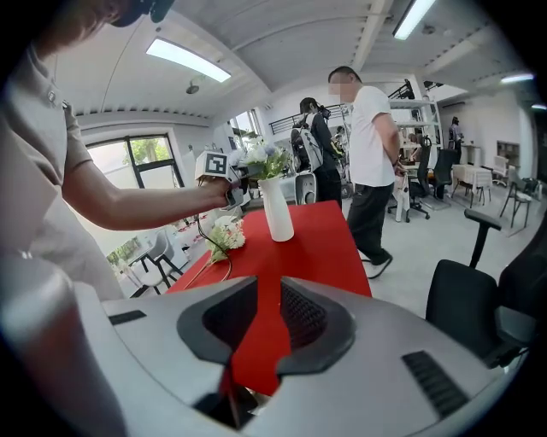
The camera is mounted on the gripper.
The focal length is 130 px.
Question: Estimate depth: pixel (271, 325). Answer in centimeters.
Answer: 21.2 centimeters.

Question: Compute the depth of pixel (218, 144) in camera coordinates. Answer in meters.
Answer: 3.433 meters.

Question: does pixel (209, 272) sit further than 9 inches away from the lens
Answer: Yes.

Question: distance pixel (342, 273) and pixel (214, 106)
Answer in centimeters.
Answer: 382.5 centimeters.

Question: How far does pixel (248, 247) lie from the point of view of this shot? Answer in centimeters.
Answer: 51.1 centimeters.

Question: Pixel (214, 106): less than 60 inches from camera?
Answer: No.

